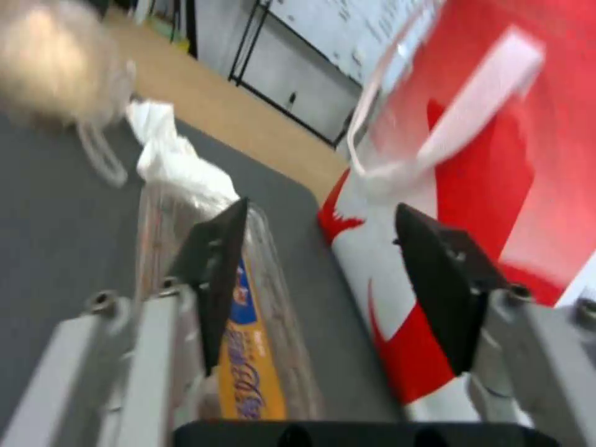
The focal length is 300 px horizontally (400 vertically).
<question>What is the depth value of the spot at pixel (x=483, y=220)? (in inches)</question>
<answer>About 9 in</answer>
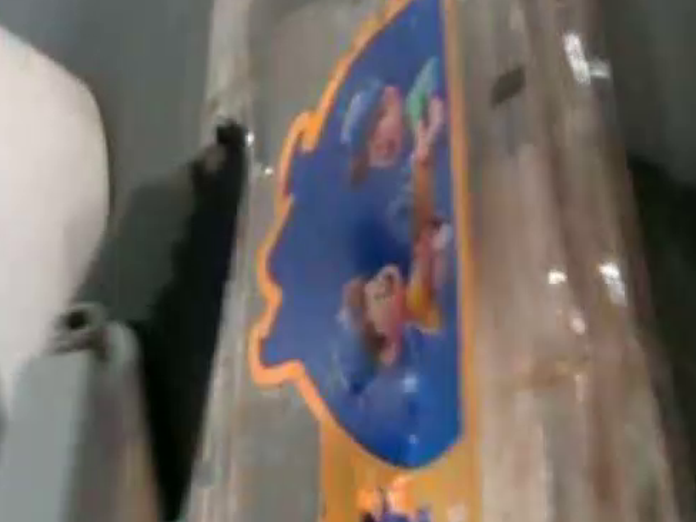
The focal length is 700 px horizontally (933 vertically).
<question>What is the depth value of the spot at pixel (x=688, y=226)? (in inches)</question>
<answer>About 4 in</answer>
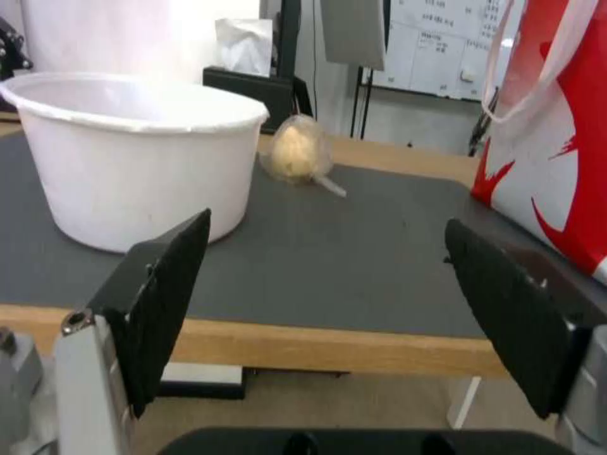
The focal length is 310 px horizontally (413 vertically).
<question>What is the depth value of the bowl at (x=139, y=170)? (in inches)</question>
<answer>About 9 in</answer>
